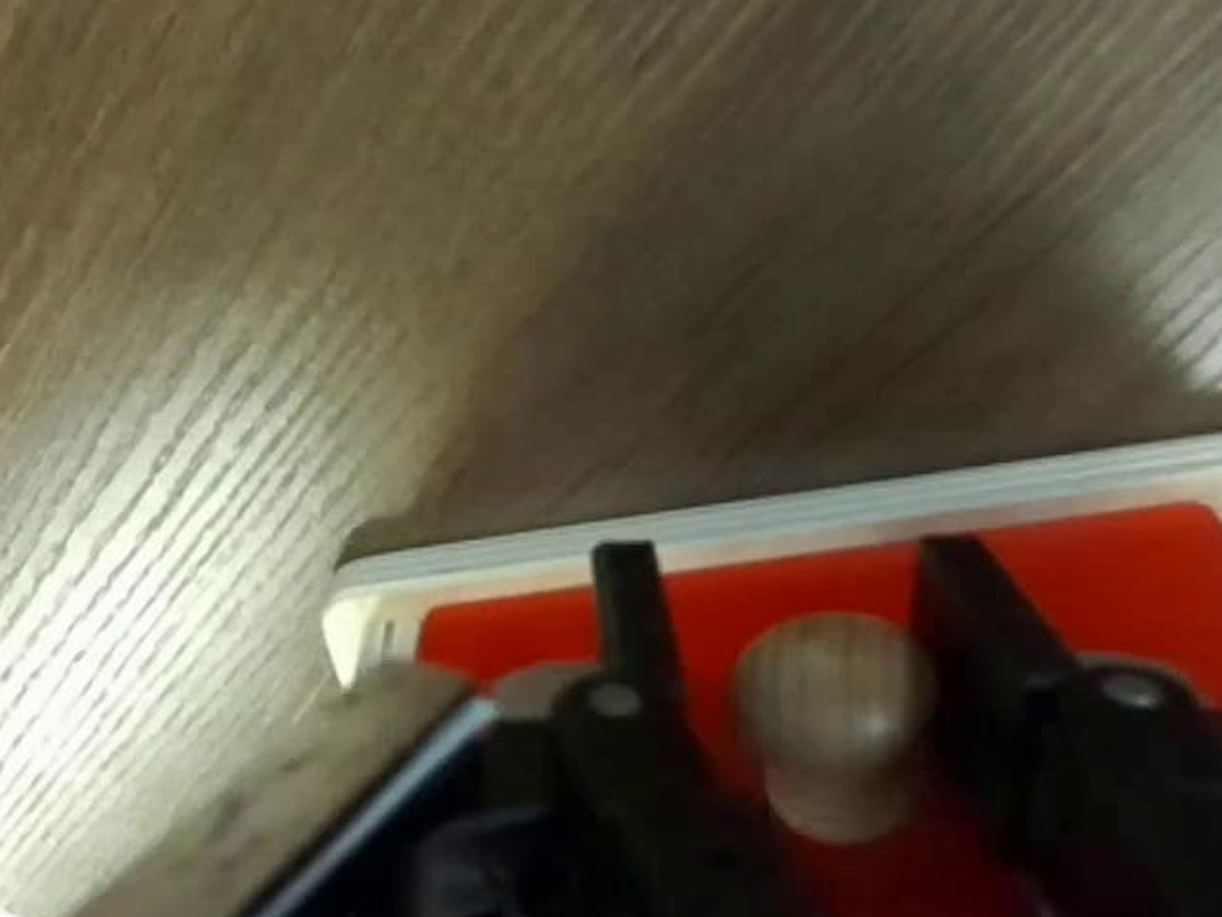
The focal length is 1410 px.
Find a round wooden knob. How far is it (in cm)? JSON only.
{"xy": [835, 670], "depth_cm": 16.1}
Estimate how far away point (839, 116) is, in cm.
18.0
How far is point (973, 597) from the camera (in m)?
0.15
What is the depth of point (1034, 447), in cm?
20.8
